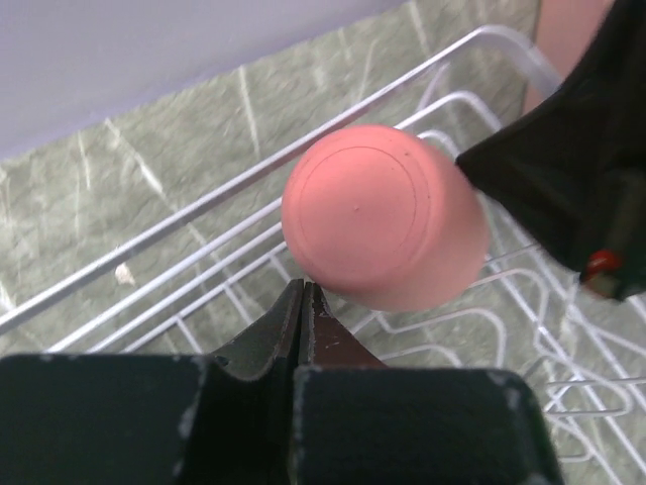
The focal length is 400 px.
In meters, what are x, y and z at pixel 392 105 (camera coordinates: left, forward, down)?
(-0.051, 0.284, -0.101)

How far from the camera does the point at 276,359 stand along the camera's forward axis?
0.077 meters

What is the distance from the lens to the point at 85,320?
216 mm

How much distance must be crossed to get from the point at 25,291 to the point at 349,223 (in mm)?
196

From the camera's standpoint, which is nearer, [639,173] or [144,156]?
[639,173]

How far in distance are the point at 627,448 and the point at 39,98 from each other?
42.2cm

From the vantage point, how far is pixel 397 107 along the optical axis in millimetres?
285

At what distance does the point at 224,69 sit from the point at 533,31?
0.848 feet

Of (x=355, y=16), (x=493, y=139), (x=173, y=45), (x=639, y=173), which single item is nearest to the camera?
(x=639, y=173)

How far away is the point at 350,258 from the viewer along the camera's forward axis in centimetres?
11.9

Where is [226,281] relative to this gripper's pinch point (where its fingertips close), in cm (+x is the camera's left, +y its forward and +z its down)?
(5.1, 8.6, 0.4)

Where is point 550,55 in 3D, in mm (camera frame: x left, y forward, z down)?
(-166, 283, -138)

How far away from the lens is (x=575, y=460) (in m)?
0.256

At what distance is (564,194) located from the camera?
146mm

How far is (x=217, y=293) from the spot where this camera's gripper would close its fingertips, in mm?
101

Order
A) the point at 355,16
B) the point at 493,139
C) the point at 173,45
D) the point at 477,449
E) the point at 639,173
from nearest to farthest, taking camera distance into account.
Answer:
the point at 477,449
the point at 639,173
the point at 493,139
the point at 173,45
the point at 355,16

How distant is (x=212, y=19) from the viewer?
224 mm

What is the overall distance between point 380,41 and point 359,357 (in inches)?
10.95

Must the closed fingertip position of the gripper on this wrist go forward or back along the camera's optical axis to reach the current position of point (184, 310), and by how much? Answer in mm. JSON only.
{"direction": "forward", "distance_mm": 77}

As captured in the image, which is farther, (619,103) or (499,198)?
(499,198)

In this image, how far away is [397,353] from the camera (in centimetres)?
24.7

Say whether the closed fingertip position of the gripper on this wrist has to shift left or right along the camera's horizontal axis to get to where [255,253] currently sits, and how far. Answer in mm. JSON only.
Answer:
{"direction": "left", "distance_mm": 34}

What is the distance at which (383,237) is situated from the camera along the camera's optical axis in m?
0.116

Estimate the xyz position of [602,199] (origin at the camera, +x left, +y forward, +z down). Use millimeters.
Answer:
(-85, 118, -14)

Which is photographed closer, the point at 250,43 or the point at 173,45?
the point at 173,45

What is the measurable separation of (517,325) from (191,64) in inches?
10.80

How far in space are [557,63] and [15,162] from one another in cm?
35.0
